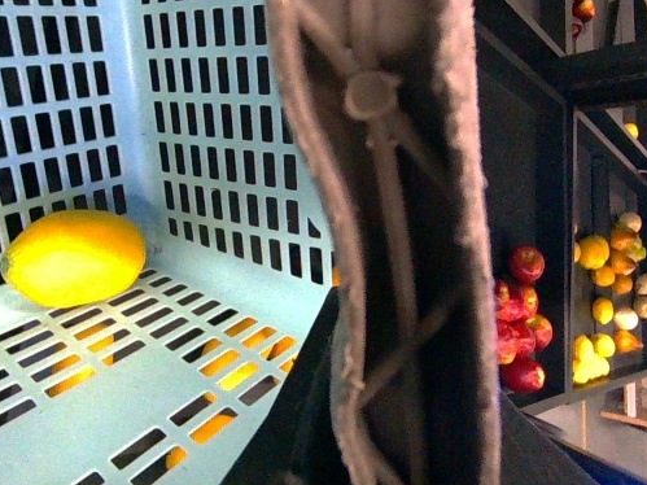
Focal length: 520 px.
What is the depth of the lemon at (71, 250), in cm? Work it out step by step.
True size ≈ 5.5 cm
Endpoints: (62, 210), (83, 305)
Size in the image = √((83 - 62)² + (305 - 210)²) = 97 px
Distance = focal length × true size / size in the image = 520 × 5.5 / 97 = 29.5 cm
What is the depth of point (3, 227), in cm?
29.1
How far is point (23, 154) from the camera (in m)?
0.292
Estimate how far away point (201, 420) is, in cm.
22.8
